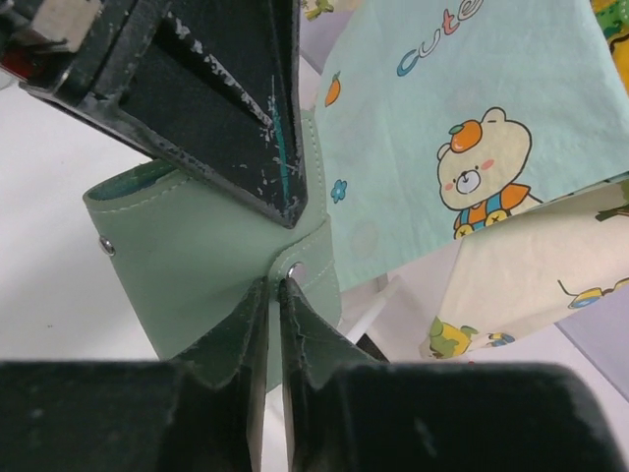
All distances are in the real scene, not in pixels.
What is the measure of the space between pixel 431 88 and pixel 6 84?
0.399m

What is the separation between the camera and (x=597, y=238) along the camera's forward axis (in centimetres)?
26.1

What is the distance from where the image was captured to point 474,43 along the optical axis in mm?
324

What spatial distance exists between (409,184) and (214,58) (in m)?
0.280

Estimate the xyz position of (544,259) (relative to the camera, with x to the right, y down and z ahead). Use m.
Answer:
(0.143, 0.015, 0.278)

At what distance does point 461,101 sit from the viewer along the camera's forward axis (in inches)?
12.84

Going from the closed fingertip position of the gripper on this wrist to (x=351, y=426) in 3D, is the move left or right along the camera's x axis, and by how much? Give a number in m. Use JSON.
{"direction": "right", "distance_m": 0.018}

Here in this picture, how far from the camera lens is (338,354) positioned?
0.271ft

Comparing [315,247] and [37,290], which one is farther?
[37,290]

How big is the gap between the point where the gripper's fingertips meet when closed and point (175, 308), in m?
0.034

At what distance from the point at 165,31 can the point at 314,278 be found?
0.102 m

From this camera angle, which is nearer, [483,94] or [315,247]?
[315,247]

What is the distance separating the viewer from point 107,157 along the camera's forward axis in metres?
0.420

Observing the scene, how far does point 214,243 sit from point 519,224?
0.229m

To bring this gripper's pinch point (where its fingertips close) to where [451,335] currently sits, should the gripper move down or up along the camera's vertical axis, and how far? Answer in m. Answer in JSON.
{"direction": "down", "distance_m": 0.058}

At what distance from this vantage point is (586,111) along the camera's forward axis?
0.834 ft

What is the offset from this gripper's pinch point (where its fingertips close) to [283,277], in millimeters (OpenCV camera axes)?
(4, -3, -6)

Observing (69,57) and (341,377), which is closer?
(341,377)

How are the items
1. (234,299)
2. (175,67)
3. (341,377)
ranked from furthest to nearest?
(234,299) → (175,67) → (341,377)

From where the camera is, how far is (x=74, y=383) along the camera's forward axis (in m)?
0.031

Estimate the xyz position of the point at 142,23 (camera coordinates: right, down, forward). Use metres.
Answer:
(-0.031, -0.038, 0.073)

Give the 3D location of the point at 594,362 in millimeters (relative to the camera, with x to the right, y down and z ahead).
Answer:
(465, 212, 749)

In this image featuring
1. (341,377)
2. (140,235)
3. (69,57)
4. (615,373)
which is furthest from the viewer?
(615,373)

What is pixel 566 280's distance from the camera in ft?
0.900

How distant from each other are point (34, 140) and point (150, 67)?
387 millimetres

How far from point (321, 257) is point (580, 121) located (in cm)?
19.1

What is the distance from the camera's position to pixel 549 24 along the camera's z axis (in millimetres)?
279
